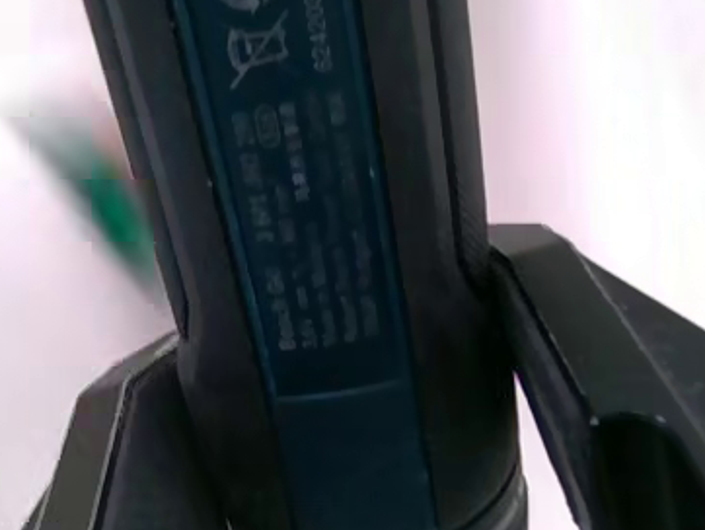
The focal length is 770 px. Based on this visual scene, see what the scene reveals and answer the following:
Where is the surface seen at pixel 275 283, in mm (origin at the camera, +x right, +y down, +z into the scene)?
(-7, 2, 68)

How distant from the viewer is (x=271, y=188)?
0.065 m

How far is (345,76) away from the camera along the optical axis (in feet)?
0.204

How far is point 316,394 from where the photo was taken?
72 millimetres

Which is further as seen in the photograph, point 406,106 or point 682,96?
point 682,96

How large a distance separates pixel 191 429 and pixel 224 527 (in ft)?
0.041

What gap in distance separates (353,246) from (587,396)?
0.022 m

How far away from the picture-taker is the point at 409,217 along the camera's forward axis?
6.8 cm

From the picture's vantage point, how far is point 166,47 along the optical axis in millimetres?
61

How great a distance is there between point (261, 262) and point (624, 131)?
11.1 centimetres

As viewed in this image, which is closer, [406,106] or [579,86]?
[406,106]

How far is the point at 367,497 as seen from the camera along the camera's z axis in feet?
0.256

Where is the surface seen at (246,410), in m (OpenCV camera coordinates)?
(-0.010, 0.014, 0.074)

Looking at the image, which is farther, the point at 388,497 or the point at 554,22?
the point at 554,22

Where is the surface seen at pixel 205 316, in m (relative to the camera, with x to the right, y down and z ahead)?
(-0.014, 0.005, 0.071)

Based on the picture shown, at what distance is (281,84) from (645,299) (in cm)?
3.7

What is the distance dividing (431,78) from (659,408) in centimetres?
3.2

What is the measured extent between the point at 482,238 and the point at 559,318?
11mm

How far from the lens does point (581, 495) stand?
6.4 cm

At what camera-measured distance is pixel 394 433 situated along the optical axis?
75 millimetres

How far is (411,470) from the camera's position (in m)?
0.078
